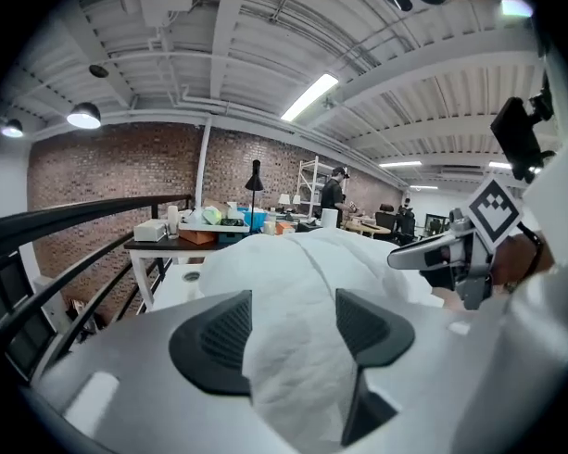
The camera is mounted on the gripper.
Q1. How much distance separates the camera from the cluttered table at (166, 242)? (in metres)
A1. 0.64

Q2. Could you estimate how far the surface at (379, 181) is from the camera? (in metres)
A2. 4.65

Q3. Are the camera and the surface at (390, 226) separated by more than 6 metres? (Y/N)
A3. N

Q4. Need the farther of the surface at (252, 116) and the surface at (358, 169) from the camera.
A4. surface at (358, 169)

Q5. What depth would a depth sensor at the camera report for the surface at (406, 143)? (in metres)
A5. 2.57

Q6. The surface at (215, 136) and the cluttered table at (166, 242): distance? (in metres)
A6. 2.59

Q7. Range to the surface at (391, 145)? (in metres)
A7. 2.36

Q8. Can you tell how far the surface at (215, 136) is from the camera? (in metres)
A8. 2.32

